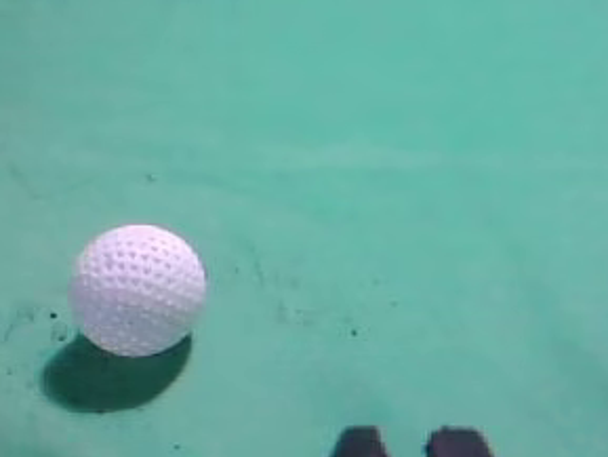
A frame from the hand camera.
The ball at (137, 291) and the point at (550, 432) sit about 123 mm from each other.
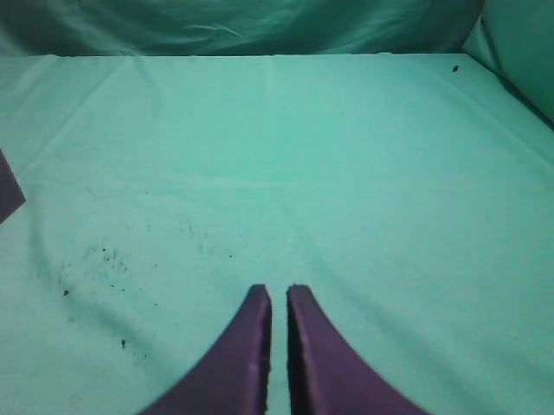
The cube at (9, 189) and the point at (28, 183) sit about 42 mm from each other.
